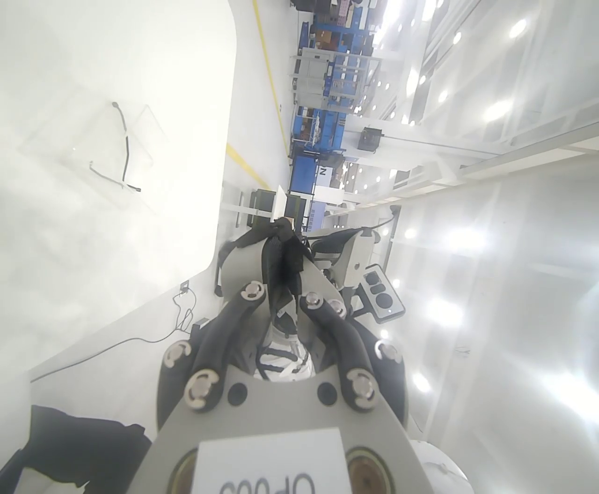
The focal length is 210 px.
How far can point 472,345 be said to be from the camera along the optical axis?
366.4 centimetres

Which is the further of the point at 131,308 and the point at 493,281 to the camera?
the point at 493,281

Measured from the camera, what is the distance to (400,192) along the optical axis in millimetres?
5461

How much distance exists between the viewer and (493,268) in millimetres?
3610

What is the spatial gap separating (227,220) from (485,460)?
5227mm

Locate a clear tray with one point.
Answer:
(145, 121)

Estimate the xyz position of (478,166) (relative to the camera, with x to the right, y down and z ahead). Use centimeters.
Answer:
(364.9, -151.2, 398.8)

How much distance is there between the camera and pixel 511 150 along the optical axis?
3.569 meters

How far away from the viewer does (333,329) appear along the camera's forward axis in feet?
0.259

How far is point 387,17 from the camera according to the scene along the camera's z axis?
14.797 ft

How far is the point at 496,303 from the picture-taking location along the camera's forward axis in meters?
3.470

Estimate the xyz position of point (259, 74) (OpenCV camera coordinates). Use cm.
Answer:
(-34.2, -207.7, 253.9)

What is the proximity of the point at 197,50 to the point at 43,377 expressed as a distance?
4.211ft

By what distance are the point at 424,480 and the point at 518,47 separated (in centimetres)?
607.0

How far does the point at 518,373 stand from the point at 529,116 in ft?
13.133

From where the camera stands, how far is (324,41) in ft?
14.113

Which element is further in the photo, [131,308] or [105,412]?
[105,412]

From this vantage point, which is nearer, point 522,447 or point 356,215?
point 522,447
